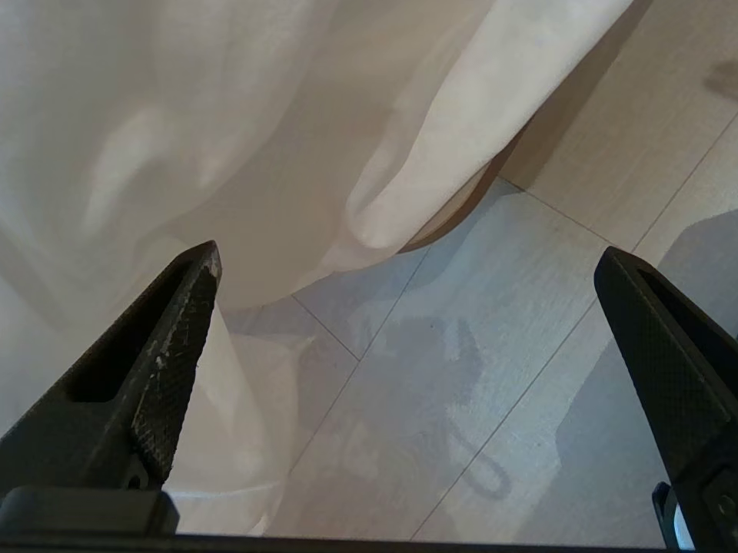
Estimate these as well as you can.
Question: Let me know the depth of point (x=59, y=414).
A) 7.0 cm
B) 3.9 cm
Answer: A)

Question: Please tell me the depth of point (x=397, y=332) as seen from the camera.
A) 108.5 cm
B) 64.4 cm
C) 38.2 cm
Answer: B)

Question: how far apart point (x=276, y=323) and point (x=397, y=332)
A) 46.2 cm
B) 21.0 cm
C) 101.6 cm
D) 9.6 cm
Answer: B)

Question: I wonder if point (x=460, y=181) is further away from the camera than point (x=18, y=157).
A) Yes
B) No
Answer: A)

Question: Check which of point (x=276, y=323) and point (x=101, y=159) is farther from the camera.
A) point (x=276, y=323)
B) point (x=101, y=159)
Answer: A)

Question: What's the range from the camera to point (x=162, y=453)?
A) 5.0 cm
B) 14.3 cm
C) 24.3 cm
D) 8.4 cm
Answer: D)

